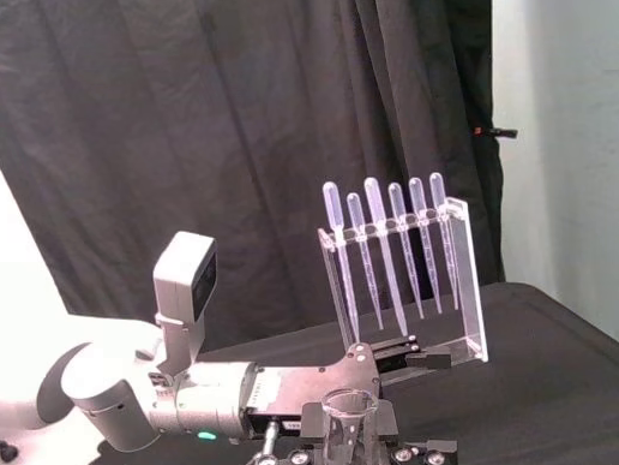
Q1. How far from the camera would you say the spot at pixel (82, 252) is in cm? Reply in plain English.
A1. Relative to the camera, the spot at pixel (82, 252) sits at a depth of 133cm.

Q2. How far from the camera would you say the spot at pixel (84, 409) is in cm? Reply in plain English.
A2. Relative to the camera, the spot at pixel (84, 409) sits at a depth of 35cm.

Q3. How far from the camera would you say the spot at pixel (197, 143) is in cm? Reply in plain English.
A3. Relative to the camera, the spot at pixel (197, 143) sits at a depth of 119cm.

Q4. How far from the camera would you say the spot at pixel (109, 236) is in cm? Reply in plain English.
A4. Relative to the camera, the spot at pixel (109, 236) sits at a depth of 130cm.

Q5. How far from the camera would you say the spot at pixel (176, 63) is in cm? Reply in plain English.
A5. Relative to the camera, the spot at pixel (176, 63) sits at a depth of 114cm.

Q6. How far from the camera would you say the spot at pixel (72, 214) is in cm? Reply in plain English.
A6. Relative to the camera, the spot at pixel (72, 214) sits at a depth of 130cm.

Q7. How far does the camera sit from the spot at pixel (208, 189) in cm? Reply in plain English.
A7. The z-distance from the camera to the spot at pixel (208, 189) is 121cm.

